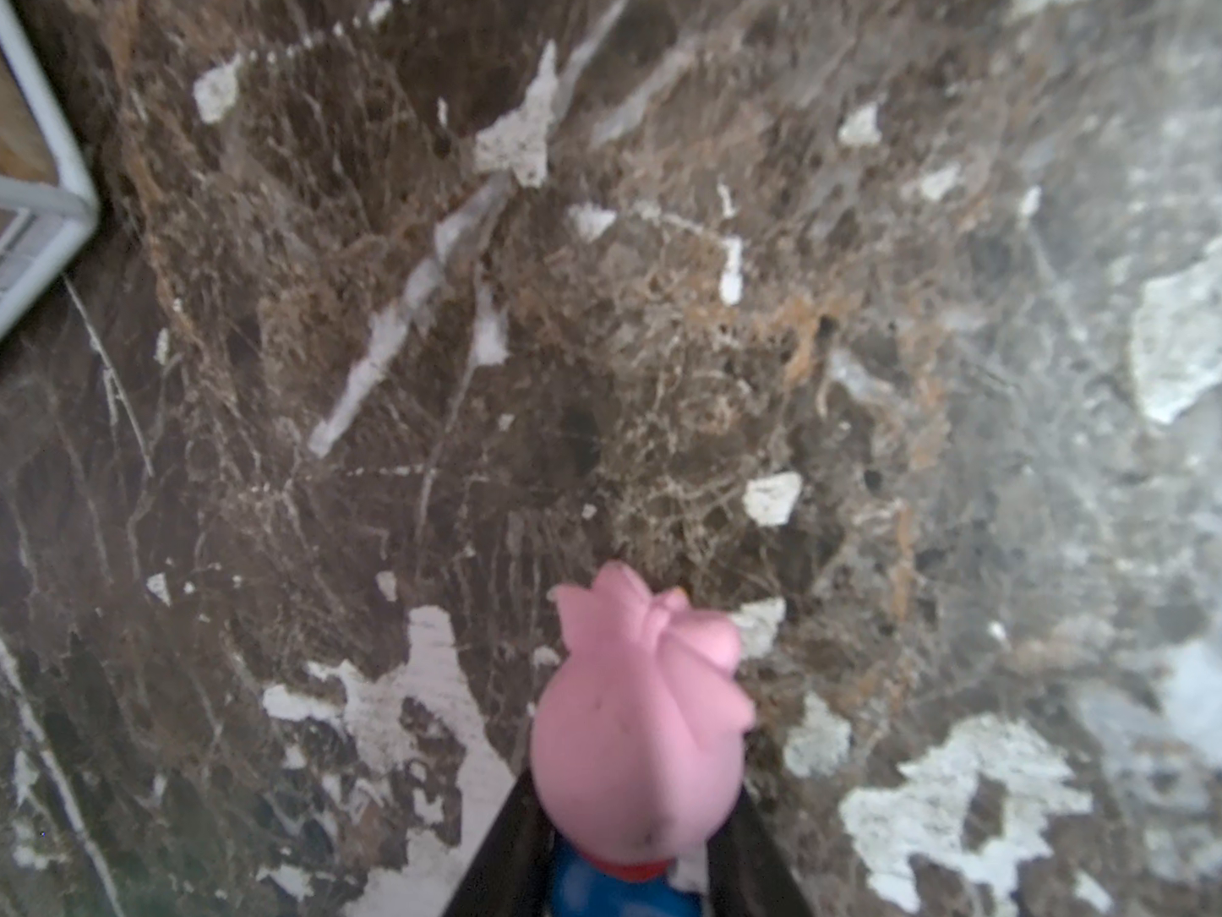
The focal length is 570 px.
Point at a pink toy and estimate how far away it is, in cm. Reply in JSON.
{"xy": [630, 790], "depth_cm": 7.0}
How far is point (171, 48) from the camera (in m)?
0.096
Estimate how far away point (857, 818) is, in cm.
9.0
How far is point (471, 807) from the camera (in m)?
0.113
